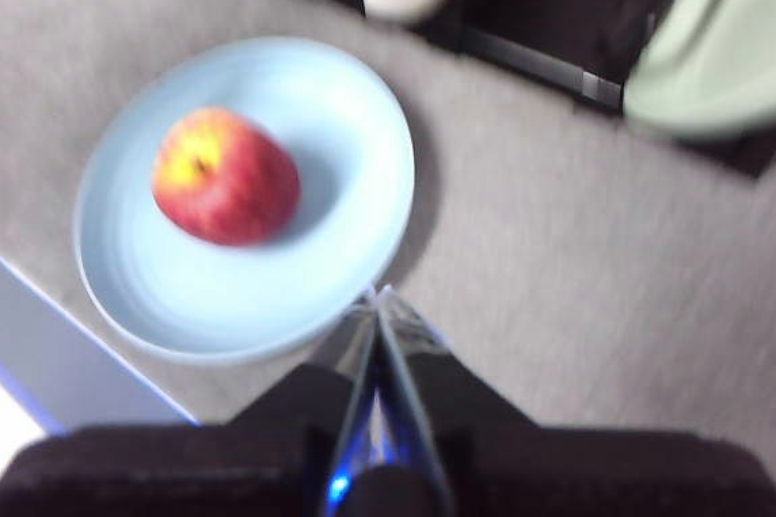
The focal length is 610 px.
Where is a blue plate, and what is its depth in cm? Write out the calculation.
Location: (342, 137)
Opposite edges: (112, 321), (379, 76)
Size in the image = sqrt((379 - 112)^2 + (321 - 76)^2) = 362 px
True size: about 20.3 cm
Depth = focal length * true size / size in the image = 610 * 20.3 / 362 = 34.2 cm
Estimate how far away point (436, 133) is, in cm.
36.9
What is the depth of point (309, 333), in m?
0.31
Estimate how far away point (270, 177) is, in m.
0.31
